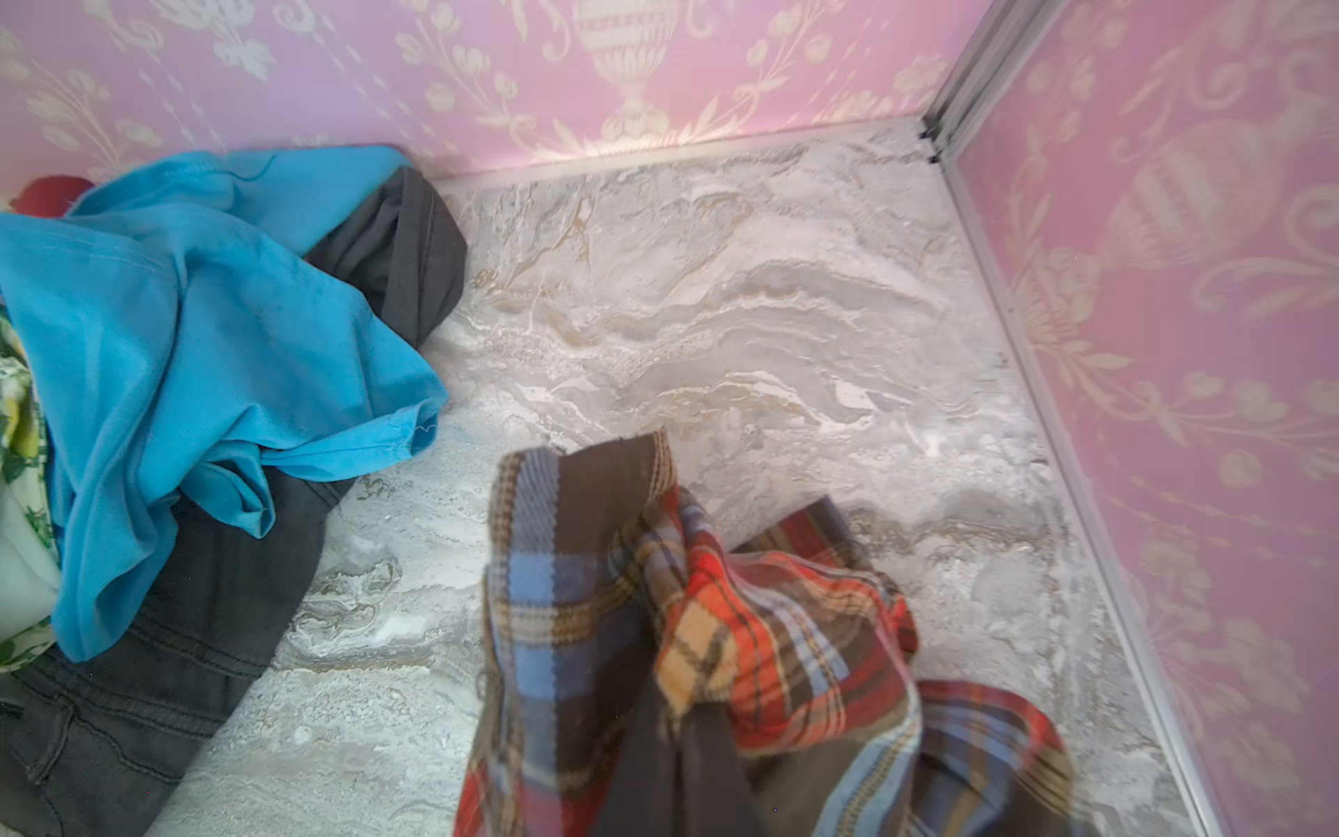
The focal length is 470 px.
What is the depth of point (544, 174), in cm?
44.3
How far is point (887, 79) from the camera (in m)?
0.450
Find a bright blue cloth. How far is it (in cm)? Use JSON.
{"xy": [216, 361], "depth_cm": 25.7}
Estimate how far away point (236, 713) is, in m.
0.313
